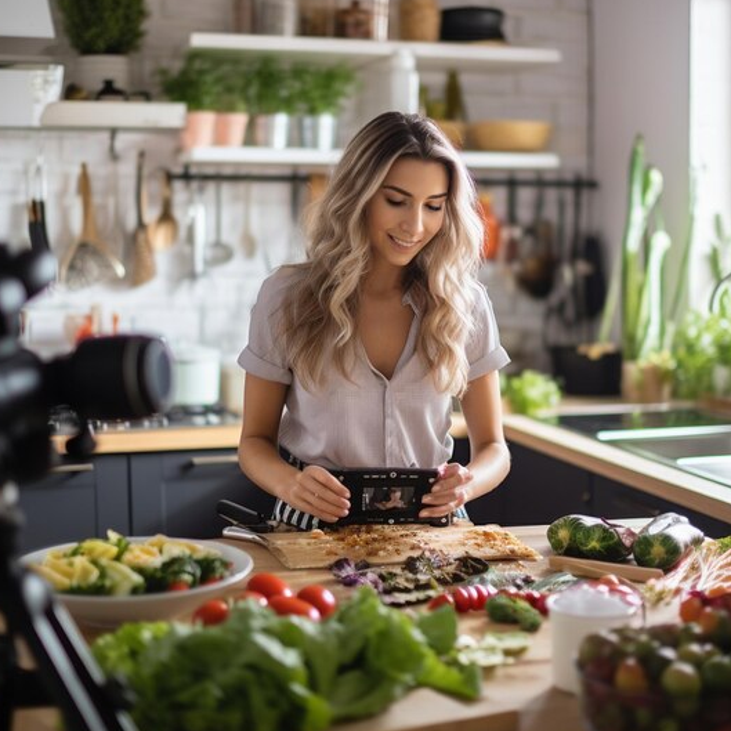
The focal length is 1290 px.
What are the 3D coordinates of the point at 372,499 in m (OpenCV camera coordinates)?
(0.01, 0.24, 2.29)

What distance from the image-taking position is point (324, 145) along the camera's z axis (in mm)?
4302

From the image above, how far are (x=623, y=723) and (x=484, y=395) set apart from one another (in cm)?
148

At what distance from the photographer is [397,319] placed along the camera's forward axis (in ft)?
8.79

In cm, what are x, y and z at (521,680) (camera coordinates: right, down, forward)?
(19, 39, 158)

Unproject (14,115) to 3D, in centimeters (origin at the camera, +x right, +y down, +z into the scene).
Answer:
(-102, -73, 378)

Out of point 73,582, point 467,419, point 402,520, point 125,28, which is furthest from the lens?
point 125,28

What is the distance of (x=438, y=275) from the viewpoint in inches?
103

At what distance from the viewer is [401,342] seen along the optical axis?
2.66 m

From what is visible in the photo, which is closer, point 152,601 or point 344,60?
point 152,601

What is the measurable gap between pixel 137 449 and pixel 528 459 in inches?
45.4

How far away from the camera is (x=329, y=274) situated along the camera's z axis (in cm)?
259

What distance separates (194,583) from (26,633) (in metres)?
0.70

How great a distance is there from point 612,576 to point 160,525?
2203mm

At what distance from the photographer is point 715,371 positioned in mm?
4104

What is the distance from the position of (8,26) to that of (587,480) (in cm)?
202

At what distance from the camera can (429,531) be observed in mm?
2288

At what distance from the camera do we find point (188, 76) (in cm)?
426

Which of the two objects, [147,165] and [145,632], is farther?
[147,165]

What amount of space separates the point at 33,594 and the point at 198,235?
339 centimetres

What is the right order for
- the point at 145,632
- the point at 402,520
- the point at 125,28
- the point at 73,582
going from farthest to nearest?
the point at 125,28 > the point at 402,520 > the point at 73,582 > the point at 145,632

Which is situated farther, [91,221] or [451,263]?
[91,221]

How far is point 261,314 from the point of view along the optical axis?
259 cm
